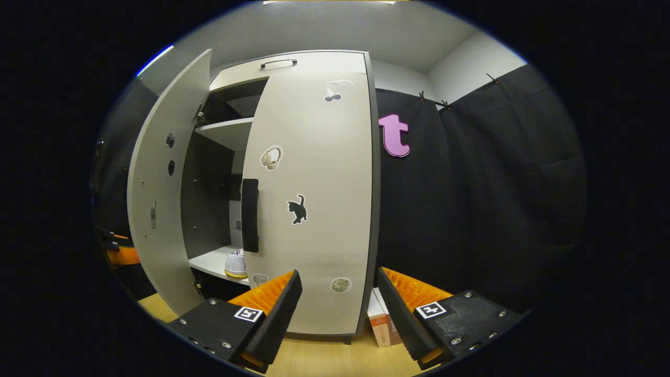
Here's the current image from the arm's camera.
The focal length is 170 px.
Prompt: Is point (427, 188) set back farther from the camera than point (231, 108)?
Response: Yes

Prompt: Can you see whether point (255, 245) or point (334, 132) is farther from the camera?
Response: point (334, 132)

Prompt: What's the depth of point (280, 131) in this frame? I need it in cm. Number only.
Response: 30.3

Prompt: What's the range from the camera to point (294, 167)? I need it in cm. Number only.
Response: 30.0

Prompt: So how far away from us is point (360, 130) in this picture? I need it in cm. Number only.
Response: 31.6

